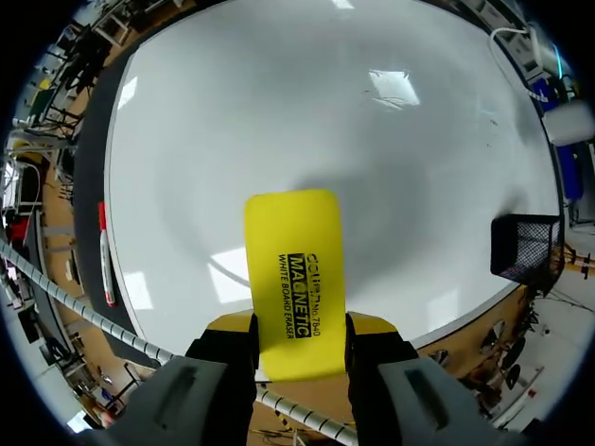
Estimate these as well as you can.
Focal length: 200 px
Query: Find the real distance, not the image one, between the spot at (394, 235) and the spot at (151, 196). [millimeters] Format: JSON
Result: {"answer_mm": 251}
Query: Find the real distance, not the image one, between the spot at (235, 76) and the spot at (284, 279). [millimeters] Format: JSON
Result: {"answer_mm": 212}
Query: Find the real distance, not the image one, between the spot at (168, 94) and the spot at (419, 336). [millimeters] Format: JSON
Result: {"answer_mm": 414}
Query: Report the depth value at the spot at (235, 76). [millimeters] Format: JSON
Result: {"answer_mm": 167}
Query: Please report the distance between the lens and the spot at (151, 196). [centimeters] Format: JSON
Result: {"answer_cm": 17.4}
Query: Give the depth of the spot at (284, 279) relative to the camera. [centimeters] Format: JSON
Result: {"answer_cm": 9.4}
